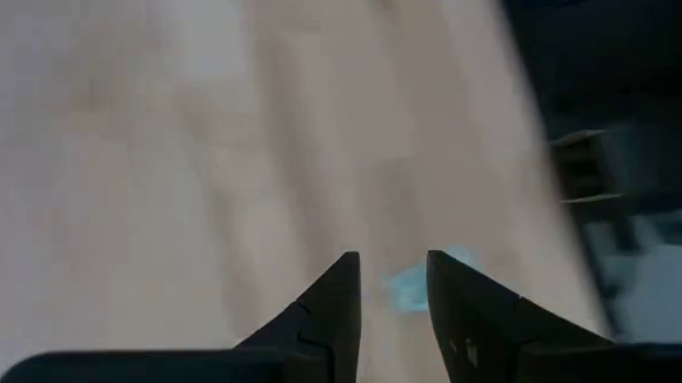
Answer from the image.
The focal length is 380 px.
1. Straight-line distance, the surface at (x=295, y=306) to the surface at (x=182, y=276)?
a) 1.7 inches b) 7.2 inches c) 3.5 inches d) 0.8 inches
b) 7.2 inches
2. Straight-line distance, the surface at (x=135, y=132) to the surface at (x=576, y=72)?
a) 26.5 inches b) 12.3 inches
b) 12.3 inches
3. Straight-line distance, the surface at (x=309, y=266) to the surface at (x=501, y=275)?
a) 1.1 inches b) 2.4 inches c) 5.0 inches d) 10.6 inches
c) 5.0 inches
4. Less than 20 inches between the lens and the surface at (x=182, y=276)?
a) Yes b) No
a) Yes
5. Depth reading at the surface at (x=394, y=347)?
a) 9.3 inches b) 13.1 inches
a) 9.3 inches
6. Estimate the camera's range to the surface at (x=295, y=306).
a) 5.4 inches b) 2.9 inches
b) 2.9 inches
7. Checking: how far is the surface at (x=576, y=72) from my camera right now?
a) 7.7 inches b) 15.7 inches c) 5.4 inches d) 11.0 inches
d) 11.0 inches
